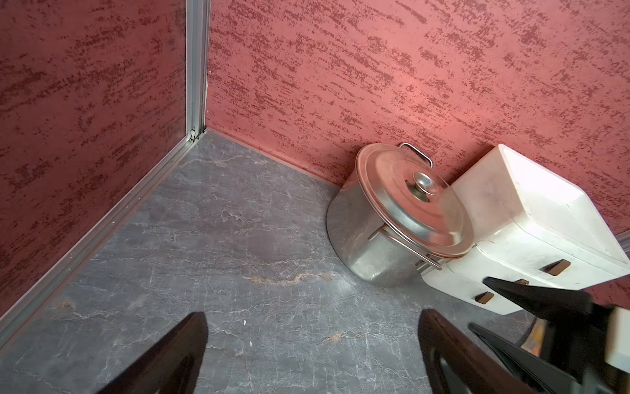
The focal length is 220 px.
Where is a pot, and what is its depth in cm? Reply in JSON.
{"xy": [399, 226], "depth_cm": 36.3}
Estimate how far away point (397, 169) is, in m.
0.441
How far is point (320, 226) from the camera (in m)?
0.516
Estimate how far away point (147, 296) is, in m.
0.313
